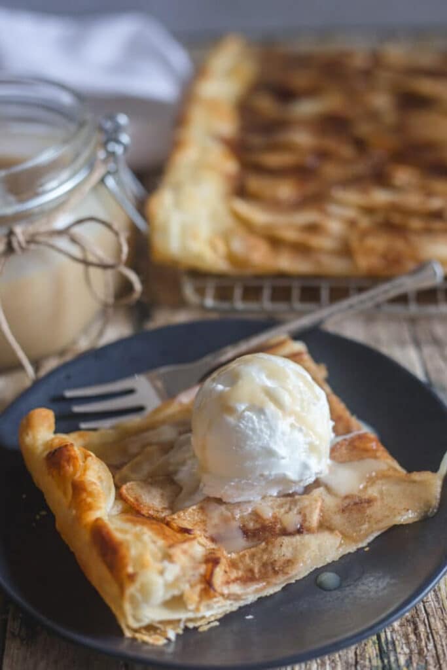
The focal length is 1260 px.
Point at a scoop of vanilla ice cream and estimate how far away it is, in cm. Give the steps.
Pixel: (260, 428)
Endpoints: (224, 500), (292, 362)
Span in the image = sqrt((292 - 224)**2 + (500 - 362)**2) = 154 px
Real span ~ 5.2 cm
Distance from the camera = focal length * real span / span in the image = 1260 * 5.2 / 154 = 42.5 cm
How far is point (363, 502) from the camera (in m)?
0.426
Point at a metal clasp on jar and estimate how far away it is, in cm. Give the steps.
Pixel: (120, 168)
Endpoints: (108, 114), (139, 229)
Span in the image = sqrt((139 - 108)**2 + (229 - 114)**2) = 119 px
Real span ~ 5.3 cm
Distance from the camera = focal length * real span / span in the image = 1260 * 5.3 / 119 = 56.1 cm
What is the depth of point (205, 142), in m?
0.648
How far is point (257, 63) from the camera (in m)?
0.737
